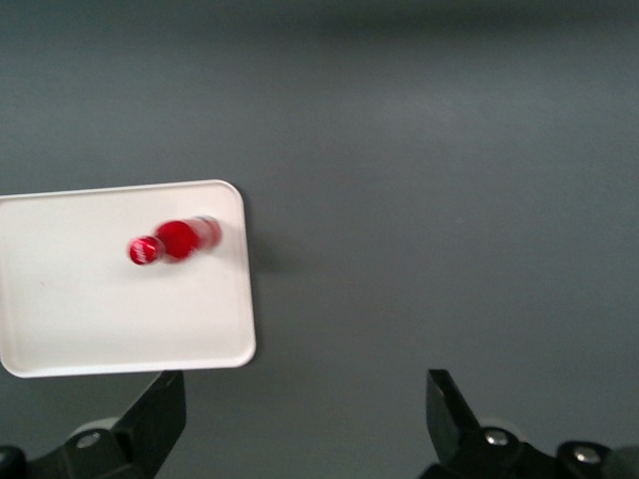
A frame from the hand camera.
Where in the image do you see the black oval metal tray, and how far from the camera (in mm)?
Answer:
Not in frame.
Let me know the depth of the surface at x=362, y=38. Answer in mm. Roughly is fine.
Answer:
557
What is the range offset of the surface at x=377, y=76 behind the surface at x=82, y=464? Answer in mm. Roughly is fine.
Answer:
469
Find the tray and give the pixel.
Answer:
x=89, y=312
